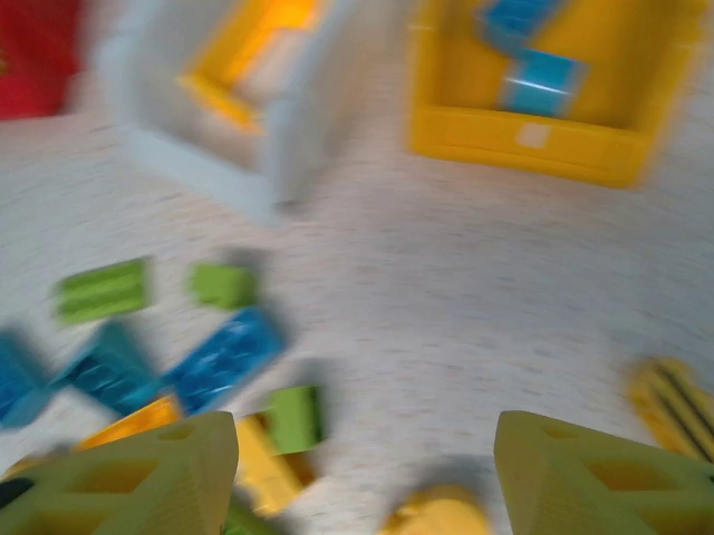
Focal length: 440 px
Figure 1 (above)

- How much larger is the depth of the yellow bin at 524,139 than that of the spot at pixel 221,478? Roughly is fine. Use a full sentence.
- Along the viewing axis, the yellow bin at 524,139 lies beyond the spot at pixel 221,478 by 0.13 m.
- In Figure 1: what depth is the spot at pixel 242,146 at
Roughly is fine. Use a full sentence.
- The camera sees the spot at pixel 242,146 at a depth of 0.30 m.
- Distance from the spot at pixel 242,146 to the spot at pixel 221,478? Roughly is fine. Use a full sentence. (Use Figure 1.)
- Measured in 3D, the distance from the spot at pixel 221,478 to the spot at pixel 242,146 is 0.25 m.
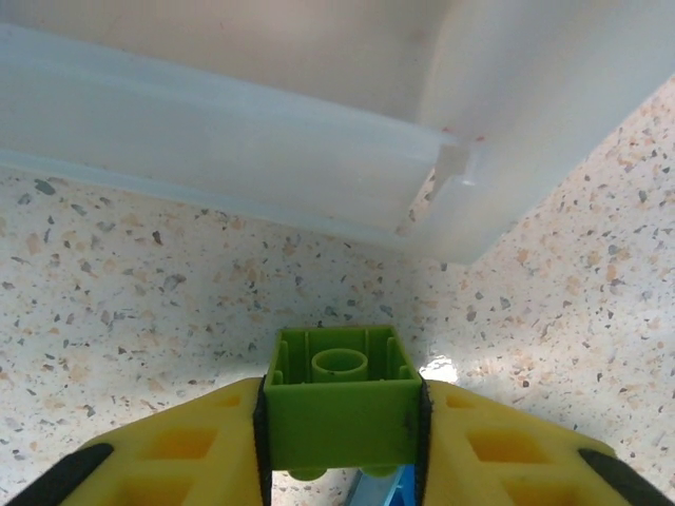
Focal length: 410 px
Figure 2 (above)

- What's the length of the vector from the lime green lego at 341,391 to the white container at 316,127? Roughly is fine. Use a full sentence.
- The straight-line distance between the lime green lego at 341,391 and the white container at 316,127 is 0.05 m.
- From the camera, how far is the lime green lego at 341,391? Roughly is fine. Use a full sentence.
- The z-distance from the camera to the lime green lego at 341,391 is 0.08 m.
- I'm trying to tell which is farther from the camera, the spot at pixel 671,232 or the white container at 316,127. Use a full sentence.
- Of the spot at pixel 671,232 and the white container at 316,127, the camera is farther from the spot at pixel 671,232.
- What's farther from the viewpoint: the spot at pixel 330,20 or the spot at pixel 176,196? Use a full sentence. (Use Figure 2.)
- Ranking the spot at pixel 330,20 and the spot at pixel 176,196 by depth, the farther comes out as the spot at pixel 330,20.
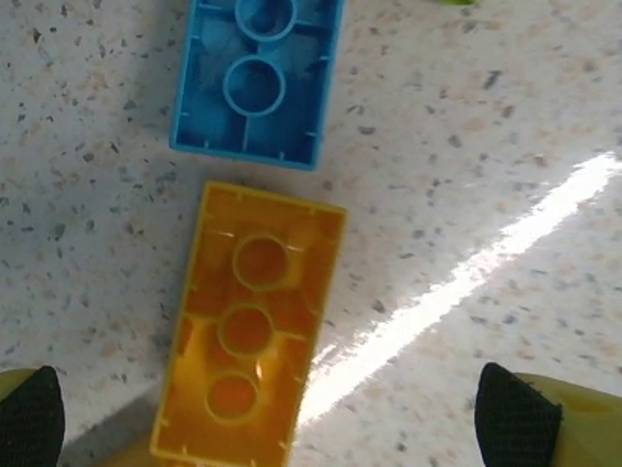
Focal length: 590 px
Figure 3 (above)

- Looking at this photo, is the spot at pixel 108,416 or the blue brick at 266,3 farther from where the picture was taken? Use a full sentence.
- For the spot at pixel 108,416 versus the blue brick at 266,3, the deeper object is the spot at pixel 108,416.
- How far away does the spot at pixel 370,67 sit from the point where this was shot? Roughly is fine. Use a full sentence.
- The spot at pixel 370,67 lies at roughly 0.15 m from the camera.
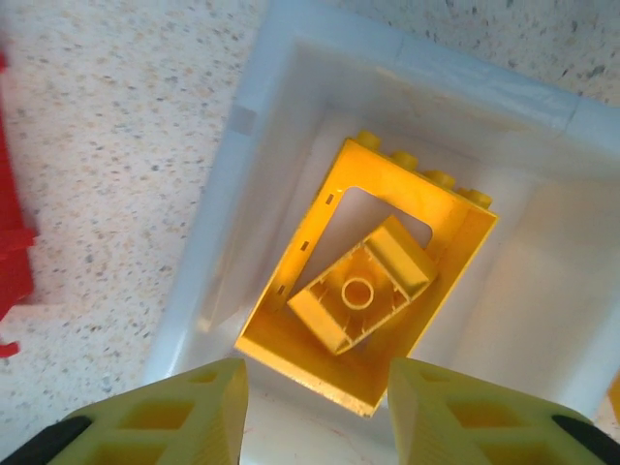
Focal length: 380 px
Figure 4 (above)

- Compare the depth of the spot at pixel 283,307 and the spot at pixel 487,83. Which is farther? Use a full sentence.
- Given the spot at pixel 283,307 and the spot at pixel 487,83, the farther one from the lens is the spot at pixel 283,307.
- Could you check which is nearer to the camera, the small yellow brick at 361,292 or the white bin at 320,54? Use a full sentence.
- Of the small yellow brick at 361,292 and the white bin at 320,54, the shallower in depth is the white bin.
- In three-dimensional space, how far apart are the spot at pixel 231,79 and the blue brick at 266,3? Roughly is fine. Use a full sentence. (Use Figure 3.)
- Between the spot at pixel 231,79 and the blue brick at 266,3, the distance is 0.02 m.
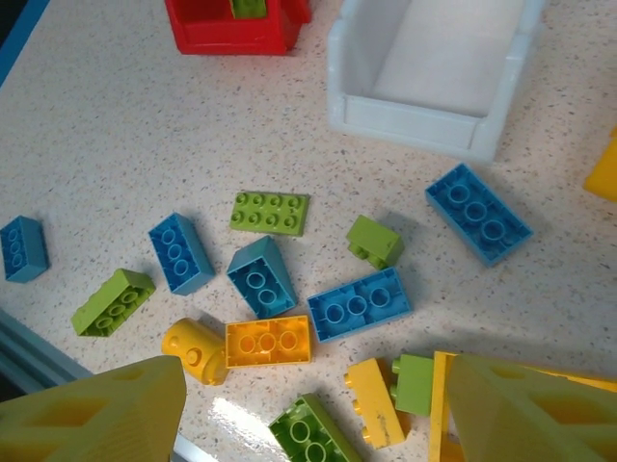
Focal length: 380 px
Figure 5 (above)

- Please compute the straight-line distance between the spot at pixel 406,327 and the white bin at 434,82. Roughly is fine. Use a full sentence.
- The direct distance between the spot at pixel 406,327 and the white bin at 434,82 works out to 0.19 m.
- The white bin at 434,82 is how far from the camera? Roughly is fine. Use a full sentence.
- The camera sees the white bin at 434,82 at a depth of 0.30 m.
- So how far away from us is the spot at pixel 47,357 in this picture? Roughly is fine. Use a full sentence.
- The distance between the lens and the spot at pixel 47,357 is 0.36 m.
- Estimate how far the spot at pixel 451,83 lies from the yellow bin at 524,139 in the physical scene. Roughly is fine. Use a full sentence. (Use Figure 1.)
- Taking depth into account, the yellow bin at 524,139 and the spot at pixel 451,83 are 0.08 m apart.
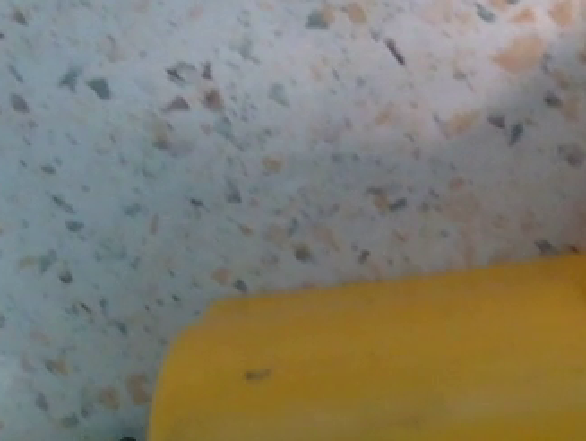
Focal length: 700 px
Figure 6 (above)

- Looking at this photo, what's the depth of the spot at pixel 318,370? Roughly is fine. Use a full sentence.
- The spot at pixel 318,370 lies at roughly 0.07 m from the camera.
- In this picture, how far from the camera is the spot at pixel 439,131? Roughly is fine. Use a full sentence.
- The camera is separated from the spot at pixel 439,131 by 0.08 m.
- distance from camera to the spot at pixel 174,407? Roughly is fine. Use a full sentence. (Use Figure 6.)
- From where the picture was taken, the spot at pixel 174,407 is about 0.07 m away.
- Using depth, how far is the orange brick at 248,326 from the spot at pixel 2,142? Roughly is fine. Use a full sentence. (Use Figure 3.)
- The spot at pixel 2,142 lies at a distance from the orange brick at 248,326 of about 0.08 m.
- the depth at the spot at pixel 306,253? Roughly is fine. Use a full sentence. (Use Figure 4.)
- The camera depth at the spot at pixel 306,253 is 0.18 m.
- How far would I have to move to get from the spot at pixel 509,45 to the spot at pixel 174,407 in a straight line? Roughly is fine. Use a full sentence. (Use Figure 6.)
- The distance from the spot at pixel 509,45 to the spot at pixel 174,407 is 0.05 m.
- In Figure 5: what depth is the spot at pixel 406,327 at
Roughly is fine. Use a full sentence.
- The spot at pixel 406,327 appears at a camera distance of 0.26 m.
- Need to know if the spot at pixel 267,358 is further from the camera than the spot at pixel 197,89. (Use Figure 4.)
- No.
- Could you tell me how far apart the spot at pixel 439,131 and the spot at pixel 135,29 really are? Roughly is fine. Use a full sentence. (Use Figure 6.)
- The 3D distance between the spot at pixel 439,131 and the spot at pixel 135,29 comes to 0.04 m.
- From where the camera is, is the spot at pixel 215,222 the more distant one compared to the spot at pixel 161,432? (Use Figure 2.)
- Yes.
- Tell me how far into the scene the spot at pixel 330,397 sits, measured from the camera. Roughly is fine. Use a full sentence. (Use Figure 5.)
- The depth of the spot at pixel 330,397 is 0.26 m.
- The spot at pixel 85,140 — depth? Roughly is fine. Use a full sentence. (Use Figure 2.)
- Looking through the camera, the spot at pixel 85,140 is about 0.07 m away.
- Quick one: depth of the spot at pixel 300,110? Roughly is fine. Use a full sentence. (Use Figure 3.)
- The distance between the camera and the spot at pixel 300,110 comes out to 0.13 m.
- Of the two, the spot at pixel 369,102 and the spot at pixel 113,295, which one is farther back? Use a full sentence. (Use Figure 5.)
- Between the spot at pixel 369,102 and the spot at pixel 113,295, the one lying at greater depth is the spot at pixel 113,295.
